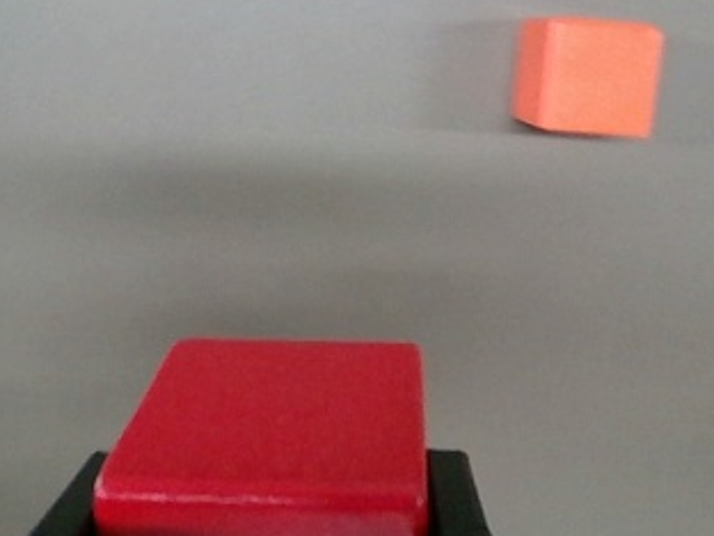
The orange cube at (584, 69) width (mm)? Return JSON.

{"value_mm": 63}

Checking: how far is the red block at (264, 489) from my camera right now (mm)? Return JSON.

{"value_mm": 129}

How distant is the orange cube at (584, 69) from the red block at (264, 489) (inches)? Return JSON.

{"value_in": 11.6}

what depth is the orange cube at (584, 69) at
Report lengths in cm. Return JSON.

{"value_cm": 38.5}

